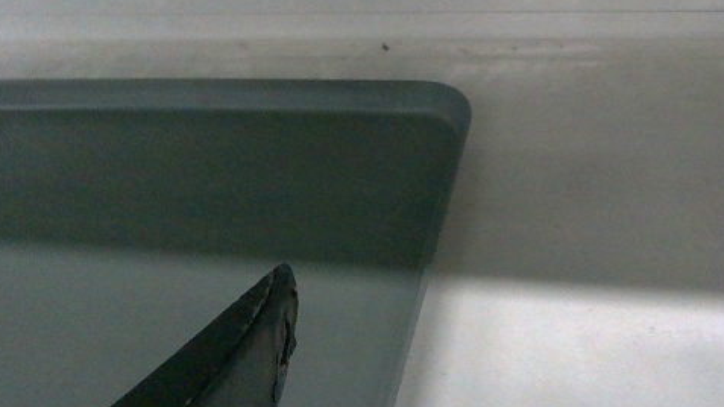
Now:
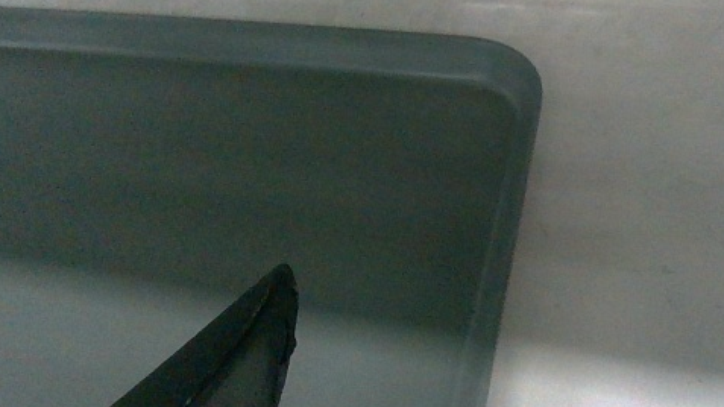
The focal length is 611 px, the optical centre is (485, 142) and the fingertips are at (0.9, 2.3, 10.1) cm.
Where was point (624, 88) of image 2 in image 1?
[535, 112]
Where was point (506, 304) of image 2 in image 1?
[438, 251]
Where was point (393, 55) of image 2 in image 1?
[364, 98]
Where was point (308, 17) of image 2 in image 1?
[298, 75]
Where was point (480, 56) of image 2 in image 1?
[427, 95]
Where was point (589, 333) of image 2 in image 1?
[501, 266]
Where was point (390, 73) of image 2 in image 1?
[361, 111]
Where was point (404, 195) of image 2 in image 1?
[365, 190]
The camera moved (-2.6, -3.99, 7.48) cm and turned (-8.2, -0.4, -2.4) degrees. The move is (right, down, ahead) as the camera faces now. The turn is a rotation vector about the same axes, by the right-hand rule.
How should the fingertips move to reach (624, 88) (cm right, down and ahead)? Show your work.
Match in image 1: (535, 112)
Lens distortion: small
Without the rotation = (535, 112) rotated by (8.2, 0.4, 2.4) degrees = (543, 25)
Shift in x = 543 - 624 = -81 px
Pixels from centre = 543 - 485 = 58 px
Depth = (focal length * move right - pixels from centre * move ahead) / shift = (611 * (-2.6) - 58 * 7.48) / (-81) = (-1588.6 - 433.84) / (-81) = -2022.44 / (-81) = 25.0 cm
Right of the camera = (x - centre x) * depth / focal length = (624 - 485) * 25.0 / 611 = 5.7 cm
Down from the camera = (y - centre y) * depth / focal length = (88 - 142) * 25.0 / 611 = -2.2 cm
From the fingertips = (right, down, depth) - fingertips = (5.7, -2.2, 25.0) - (0.9, 2.3, 10.1) = (4.8, -4.5, 14.9) cm
Between the fingers? no
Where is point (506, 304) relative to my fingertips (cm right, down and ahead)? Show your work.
Match in image 1: (438, 251)
Lens distortion: small
Without the rotation = (438, 251) rotated by (8.2, 0.4, 2.4) degrees = (440, 160)
Shift in y = 160 - 304 = -144 px
Pixels from centre = 160 - 142 = 18 px
Depth = (focal length * move down - pixels from centre * move ahead) / shift = (611 * (-3.99) - 18 * 7.48) / (-144) = (-2437.89 - 134.64) / (-144) = -2572.53 / (-144) = 17.9 cm
Right of the camera = (x - centre x) * depth / focal length = (506 - 485) * 17.9 / 611 = 0.6 cm
Down from the camera = (y - centre y) * depth / focal length = (304 - 142) * 17.9 / 611 = 4.7 cm
From the fingertips = (right, down, depth) - fingertips = (0.6, 4.7, 17.9) - (0.9, 2.3, 10.1) = (-0.3, 2.4, 7.8) cm
Between the fingers? no
